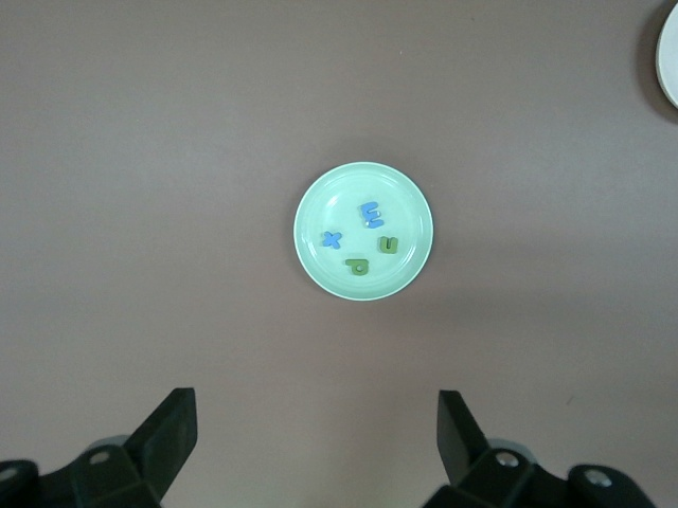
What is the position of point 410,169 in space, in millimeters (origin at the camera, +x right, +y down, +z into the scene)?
(100, -131, 604)

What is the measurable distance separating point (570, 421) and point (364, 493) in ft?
1.172

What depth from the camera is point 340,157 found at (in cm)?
60.1

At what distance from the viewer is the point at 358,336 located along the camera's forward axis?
63.9cm

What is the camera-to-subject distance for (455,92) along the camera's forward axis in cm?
58.9

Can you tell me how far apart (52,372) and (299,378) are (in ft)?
1.279

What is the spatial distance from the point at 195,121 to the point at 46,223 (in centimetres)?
27.5

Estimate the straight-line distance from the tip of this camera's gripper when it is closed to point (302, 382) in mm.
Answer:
506

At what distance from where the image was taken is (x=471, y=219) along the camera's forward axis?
616mm

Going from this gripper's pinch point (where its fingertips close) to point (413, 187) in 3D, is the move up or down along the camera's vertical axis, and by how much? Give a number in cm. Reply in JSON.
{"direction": "up", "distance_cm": 16.3}

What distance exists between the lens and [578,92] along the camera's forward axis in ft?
1.935

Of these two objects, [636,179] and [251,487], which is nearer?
[636,179]

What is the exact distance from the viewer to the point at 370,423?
0.661 metres

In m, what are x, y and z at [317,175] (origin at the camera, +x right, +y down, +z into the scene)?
(-0.037, -0.123, 0.604)

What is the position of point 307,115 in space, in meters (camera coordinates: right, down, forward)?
(-0.050, -0.206, 0.592)

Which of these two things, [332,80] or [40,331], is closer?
[332,80]

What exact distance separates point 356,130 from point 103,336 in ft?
1.641

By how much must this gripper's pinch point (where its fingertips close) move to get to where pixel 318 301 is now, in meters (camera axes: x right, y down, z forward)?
(-0.027, 0.003, 0.467)

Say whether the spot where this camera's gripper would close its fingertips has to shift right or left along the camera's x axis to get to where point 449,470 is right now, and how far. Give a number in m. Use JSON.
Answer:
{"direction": "right", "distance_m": 0.046}

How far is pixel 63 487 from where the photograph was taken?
3.94 inches

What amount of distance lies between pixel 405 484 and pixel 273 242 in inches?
17.81

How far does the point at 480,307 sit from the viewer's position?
2.084 feet

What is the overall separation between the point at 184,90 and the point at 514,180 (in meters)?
0.498

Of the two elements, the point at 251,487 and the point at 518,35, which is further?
the point at 251,487

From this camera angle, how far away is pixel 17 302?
2.052 feet
